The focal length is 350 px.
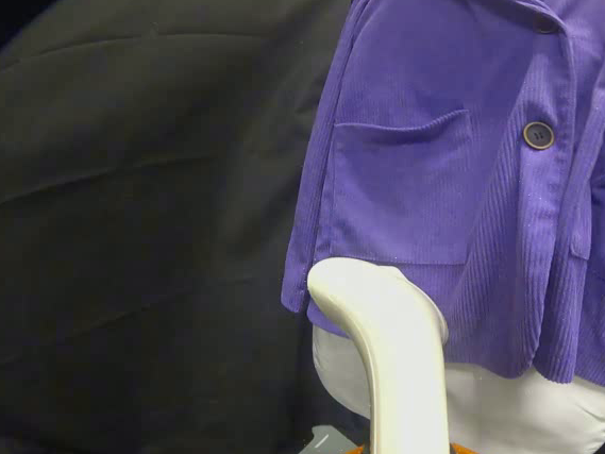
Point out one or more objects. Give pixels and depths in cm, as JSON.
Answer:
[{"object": "glossy white curved garment steamer", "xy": [397, 414], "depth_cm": 9.8}, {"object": "purple corduroy jacket", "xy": [514, 170], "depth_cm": 18.6}]

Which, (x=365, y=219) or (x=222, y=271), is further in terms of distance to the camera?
(x=222, y=271)

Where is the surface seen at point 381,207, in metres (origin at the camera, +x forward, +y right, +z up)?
(0.270, 0.060, 0.018)

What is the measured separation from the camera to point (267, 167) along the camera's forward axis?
2.847 ft

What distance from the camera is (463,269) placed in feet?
0.719

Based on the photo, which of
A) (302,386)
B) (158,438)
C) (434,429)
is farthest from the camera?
(302,386)

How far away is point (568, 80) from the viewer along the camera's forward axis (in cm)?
16.2

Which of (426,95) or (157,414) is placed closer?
(426,95)

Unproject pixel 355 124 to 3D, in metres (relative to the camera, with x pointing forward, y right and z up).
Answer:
(0.285, 0.039, 0.101)

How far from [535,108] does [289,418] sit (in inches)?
47.49

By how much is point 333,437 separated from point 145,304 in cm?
88.5

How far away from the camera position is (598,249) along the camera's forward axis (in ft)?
0.522

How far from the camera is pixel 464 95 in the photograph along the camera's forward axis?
0.228 meters

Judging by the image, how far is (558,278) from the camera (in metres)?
0.148

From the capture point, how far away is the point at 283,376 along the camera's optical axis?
993 mm

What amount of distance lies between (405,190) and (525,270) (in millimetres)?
123

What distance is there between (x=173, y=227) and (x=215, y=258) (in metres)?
0.142

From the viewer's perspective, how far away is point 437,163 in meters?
0.239
